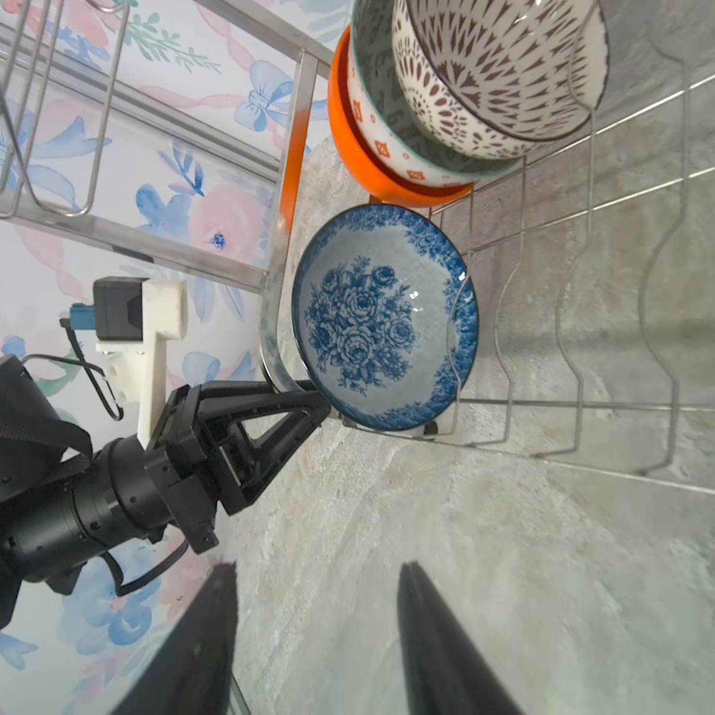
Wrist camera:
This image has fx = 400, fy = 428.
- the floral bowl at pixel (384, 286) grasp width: 11cm
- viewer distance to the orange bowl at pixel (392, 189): 23cm
